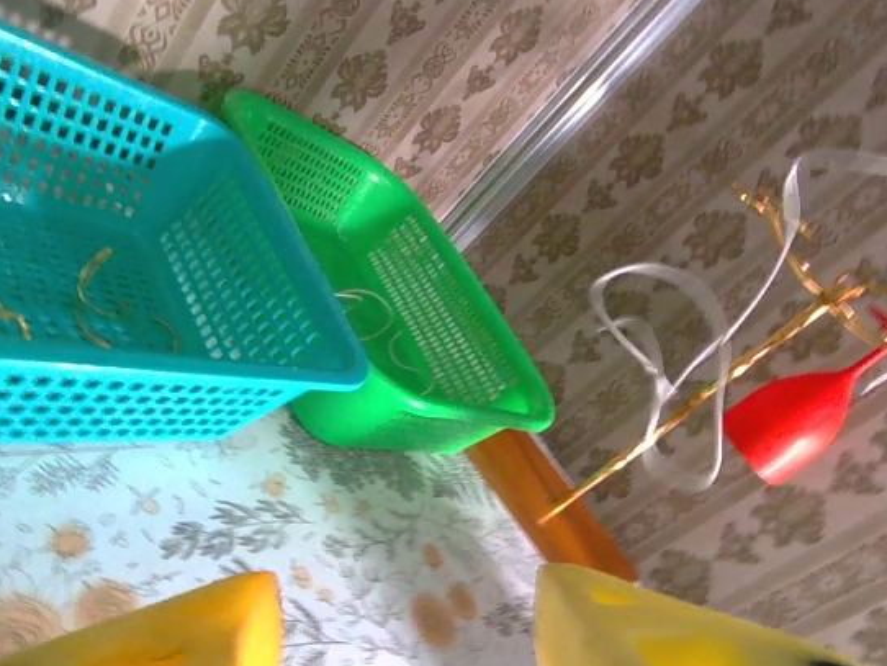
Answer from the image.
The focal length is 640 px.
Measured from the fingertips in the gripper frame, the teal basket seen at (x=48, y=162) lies 23.5 cm left, 1.1 cm up and 36.8 cm forward.
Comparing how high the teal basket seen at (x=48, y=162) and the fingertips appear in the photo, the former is higher.
